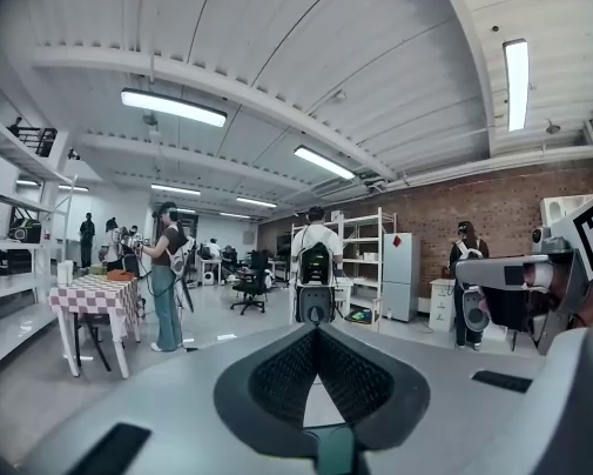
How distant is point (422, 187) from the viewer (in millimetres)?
2842

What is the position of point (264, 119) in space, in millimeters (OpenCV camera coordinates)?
(-464, -1595, 2143)

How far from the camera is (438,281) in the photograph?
2.252 metres

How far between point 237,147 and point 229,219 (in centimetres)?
308.5

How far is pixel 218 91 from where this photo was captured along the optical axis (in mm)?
1423

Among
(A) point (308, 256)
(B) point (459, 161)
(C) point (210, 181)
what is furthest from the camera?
(C) point (210, 181)

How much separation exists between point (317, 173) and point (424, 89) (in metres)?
2.667

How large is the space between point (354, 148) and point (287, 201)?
317.5 cm

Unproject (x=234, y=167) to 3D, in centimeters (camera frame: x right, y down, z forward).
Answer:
(-128.2, -140.6, 341.1)

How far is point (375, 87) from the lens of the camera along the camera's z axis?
141.6 centimetres

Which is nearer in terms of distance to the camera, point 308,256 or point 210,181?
point 308,256

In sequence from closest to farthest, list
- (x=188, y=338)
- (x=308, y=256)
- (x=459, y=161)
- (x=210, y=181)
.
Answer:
(x=308, y=256)
(x=188, y=338)
(x=459, y=161)
(x=210, y=181)

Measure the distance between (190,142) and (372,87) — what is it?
2.909 metres

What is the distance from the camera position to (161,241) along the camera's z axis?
1.564 metres

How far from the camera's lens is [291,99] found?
1.760 m

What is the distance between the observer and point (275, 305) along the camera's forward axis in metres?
3.620

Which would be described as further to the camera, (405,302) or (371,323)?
(405,302)

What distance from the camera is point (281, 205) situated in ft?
17.788

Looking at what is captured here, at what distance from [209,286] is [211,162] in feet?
11.433

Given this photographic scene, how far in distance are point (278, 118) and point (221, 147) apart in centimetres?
152.3

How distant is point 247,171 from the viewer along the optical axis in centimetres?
357.0

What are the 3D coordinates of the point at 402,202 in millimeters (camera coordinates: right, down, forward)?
(2146, -716, 3181)

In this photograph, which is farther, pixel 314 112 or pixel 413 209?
pixel 413 209
